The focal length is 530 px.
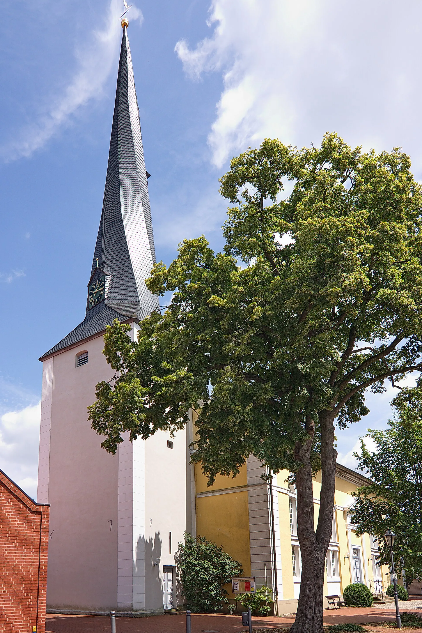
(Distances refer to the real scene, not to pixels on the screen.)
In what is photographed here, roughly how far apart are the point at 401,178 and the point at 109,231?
18.5m

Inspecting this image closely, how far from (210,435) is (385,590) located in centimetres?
2843

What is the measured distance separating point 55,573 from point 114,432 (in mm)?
11576

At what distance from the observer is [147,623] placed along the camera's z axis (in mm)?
18589

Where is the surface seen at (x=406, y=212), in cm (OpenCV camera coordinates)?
(646, -342, 1728)

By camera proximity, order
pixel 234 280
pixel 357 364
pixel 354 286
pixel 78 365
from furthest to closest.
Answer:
pixel 78 365 → pixel 357 364 → pixel 234 280 → pixel 354 286

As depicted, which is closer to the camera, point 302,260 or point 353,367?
point 302,260

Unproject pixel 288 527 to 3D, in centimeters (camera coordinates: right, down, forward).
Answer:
(353, 967, 2389)

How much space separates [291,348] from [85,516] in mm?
13480

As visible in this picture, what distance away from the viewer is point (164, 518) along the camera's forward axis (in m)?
23.2

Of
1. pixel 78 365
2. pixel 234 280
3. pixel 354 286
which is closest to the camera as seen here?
pixel 354 286

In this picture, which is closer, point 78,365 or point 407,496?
point 407,496

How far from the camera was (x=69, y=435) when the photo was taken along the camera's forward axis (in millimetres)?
25264

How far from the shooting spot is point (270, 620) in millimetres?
19274

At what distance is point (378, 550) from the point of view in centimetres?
2120

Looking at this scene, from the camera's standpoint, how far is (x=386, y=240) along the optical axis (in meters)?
15.7

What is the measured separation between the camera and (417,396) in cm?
1881

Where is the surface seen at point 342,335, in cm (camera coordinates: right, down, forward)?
(455, 65, 1809)

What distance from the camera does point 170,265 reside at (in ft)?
56.2

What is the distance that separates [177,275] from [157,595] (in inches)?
540

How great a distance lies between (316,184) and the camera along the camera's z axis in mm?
16803

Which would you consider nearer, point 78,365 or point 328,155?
point 328,155

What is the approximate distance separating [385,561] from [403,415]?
5.62 meters
